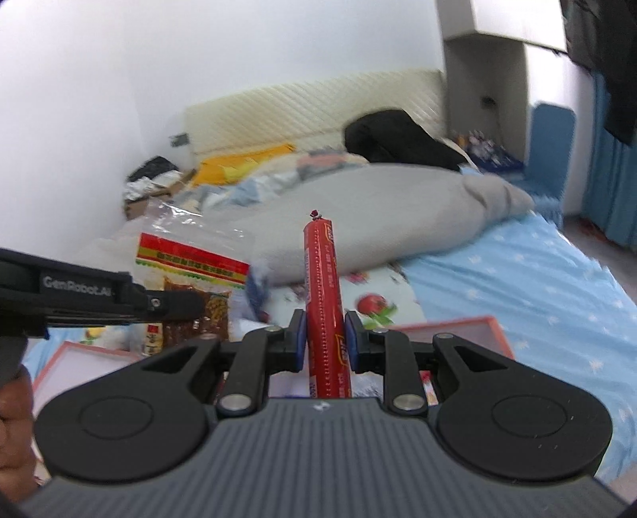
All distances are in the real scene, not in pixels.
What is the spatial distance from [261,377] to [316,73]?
206.4 centimetres

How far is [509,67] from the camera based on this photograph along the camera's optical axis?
1.35 m

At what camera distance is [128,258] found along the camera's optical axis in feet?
2.50

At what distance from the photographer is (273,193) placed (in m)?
1.09

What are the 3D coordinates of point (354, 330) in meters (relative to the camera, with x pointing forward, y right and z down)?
(0.109, 0.012, 0.032)

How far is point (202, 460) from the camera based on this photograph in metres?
0.04

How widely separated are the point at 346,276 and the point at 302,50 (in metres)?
1.69

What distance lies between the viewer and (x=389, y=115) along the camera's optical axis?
1.16 meters

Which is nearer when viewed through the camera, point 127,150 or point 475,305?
point 475,305

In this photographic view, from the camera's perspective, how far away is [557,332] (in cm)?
42.6

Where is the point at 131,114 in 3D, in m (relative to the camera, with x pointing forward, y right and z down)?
(1.747, -1.484, -1.016)

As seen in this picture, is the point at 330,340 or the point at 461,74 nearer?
the point at 330,340

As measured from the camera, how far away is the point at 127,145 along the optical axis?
1.74m

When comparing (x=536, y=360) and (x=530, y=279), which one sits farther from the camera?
(x=530, y=279)

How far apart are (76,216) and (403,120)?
5.861 feet

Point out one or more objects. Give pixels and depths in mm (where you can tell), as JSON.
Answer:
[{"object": "snack packet", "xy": [191, 263]}, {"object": "sausage", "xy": [325, 303], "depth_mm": 139}]

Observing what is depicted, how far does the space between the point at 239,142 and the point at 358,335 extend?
2009 mm

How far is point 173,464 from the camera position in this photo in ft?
0.12
